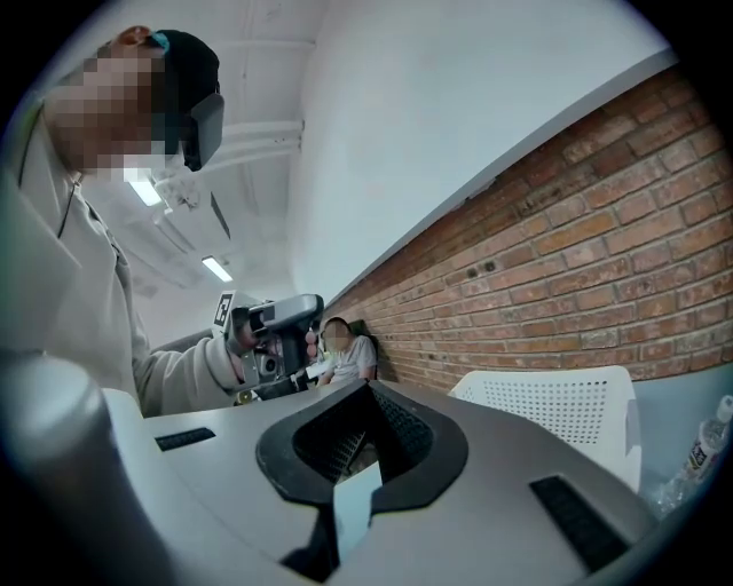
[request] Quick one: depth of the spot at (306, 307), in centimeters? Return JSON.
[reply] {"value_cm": 20.4}
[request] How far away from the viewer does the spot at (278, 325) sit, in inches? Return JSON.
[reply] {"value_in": 8.0}
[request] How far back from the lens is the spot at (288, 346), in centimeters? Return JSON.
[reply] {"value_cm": 21.8}
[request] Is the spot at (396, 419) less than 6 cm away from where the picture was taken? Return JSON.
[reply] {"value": false}
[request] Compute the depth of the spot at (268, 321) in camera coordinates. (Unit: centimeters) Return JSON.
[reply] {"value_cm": 20.4}
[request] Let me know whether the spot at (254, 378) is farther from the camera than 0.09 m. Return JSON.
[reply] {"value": true}
